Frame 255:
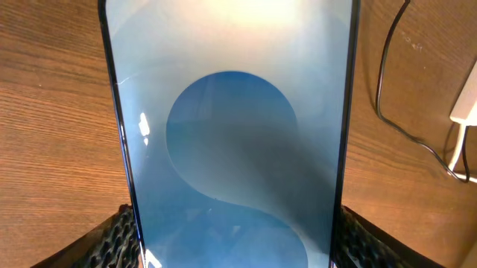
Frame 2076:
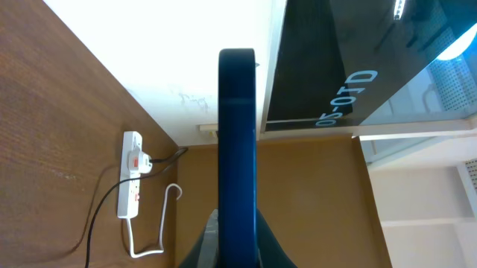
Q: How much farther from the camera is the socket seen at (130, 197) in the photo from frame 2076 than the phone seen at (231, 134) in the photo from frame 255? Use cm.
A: 47.8 centimeters
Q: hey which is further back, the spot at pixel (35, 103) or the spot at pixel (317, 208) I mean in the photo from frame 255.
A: the spot at pixel (35, 103)
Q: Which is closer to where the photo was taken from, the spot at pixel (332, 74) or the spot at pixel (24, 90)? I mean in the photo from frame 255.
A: the spot at pixel (332, 74)
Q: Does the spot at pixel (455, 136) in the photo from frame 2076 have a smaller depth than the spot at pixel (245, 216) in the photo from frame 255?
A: no
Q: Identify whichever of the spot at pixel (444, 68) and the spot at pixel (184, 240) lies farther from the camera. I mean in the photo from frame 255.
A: the spot at pixel (444, 68)
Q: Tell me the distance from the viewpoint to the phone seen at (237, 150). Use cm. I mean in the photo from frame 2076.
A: 6.8 centimeters
